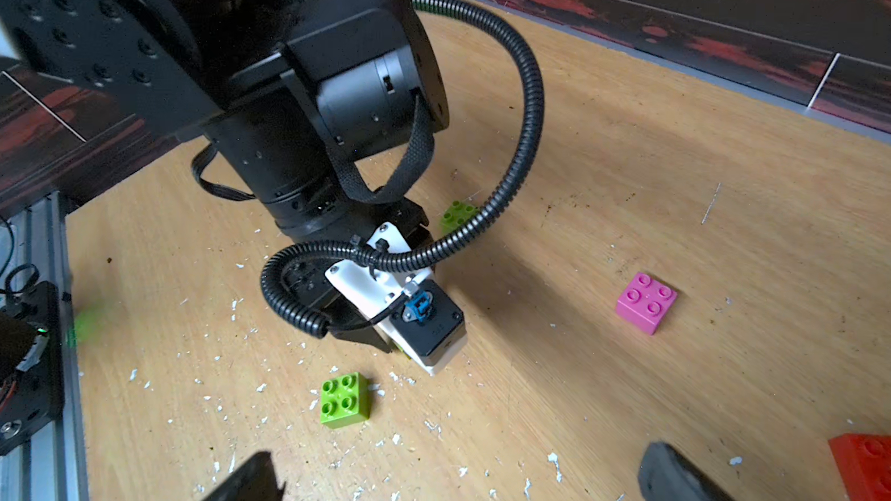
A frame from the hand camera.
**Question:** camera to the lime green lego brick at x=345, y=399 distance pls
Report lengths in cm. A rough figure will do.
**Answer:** 29 cm

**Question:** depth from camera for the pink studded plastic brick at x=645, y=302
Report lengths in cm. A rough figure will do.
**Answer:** 29 cm

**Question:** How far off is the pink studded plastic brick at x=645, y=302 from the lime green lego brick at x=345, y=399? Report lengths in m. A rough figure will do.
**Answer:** 0.24 m

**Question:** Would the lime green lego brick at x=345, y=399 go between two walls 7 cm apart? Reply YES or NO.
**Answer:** YES

